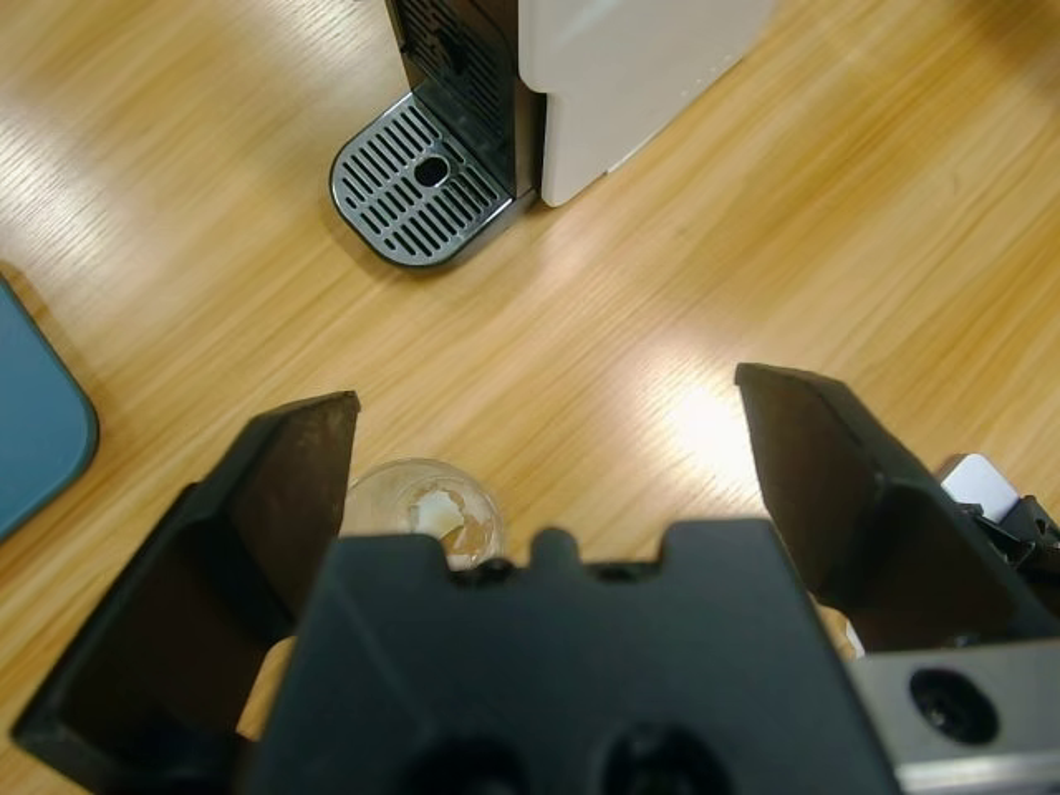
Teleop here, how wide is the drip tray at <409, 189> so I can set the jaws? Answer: approx. 8.2 centimeters
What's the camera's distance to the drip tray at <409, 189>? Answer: approx. 26.4 centimeters
